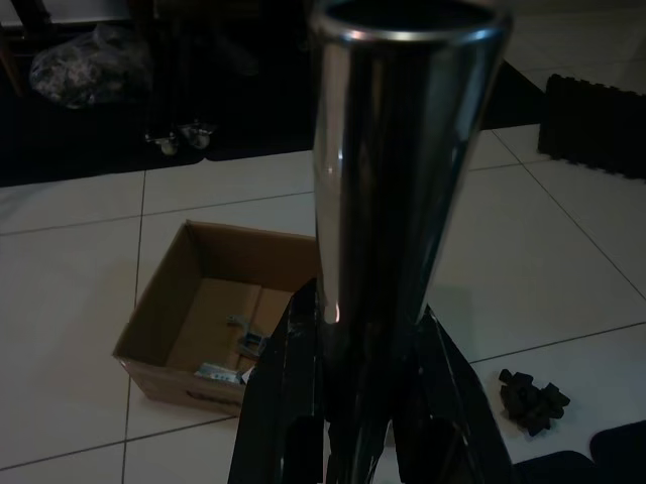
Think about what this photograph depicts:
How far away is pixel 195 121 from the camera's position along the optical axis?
1010 millimetres

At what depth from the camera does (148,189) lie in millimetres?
961

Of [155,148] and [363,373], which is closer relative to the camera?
[363,373]

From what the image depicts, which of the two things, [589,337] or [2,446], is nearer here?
[2,446]

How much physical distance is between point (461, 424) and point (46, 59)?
1.43 metres

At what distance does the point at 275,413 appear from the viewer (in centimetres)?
6.1

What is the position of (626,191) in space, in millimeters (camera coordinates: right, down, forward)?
(759, -137, 987)

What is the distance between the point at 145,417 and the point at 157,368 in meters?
0.16

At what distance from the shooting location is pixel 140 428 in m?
0.61

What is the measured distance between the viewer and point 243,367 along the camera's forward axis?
664 mm

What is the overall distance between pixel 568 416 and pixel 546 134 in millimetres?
798

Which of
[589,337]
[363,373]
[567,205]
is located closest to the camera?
[363,373]

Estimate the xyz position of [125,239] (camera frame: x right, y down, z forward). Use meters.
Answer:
(-0.426, -0.013, 0.858)

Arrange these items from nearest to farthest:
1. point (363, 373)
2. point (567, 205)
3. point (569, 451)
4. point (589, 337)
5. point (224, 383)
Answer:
1. point (363, 373)
2. point (224, 383)
3. point (569, 451)
4. point (589, 337)
5. point (567, 205)

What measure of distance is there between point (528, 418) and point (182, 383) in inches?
20.18

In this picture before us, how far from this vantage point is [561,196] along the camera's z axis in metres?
0.97

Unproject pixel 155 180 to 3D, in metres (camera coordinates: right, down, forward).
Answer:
(-0.412, -0.159, 0.981)

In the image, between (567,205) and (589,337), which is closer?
(589,337)

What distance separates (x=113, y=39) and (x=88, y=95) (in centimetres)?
18.6

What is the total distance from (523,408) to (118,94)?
1.26 metres

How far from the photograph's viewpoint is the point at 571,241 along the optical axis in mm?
880

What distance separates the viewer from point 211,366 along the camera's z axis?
64.9 centimetres

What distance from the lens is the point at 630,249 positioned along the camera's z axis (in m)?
0.87
